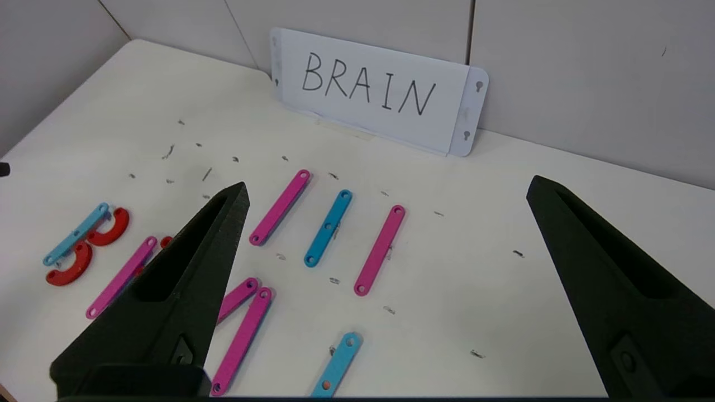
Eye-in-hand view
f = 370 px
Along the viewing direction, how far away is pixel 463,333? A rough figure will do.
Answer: It's about 40cm away.
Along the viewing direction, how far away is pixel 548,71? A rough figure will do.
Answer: It's about 41cm away.
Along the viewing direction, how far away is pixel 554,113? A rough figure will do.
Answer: It's about 45cm away.
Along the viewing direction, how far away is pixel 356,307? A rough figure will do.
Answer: It's about 43cm away.
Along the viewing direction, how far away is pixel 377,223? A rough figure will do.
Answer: It's about 48cm away.
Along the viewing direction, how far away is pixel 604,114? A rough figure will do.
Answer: It's about 42cm away.
